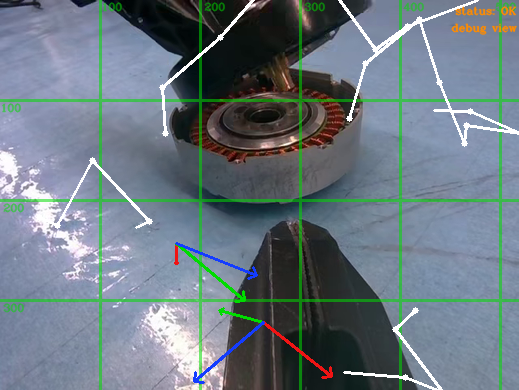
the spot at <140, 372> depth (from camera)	4.3 in
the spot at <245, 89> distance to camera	7.7 in
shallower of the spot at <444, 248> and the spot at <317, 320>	the spot at <317, 320>
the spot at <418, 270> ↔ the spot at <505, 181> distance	2.9 in
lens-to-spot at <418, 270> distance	4.9 in
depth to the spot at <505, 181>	6.1 in
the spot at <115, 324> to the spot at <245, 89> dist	5.7 in
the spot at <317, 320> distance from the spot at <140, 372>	3.1 in
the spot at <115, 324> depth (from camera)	4.8 in
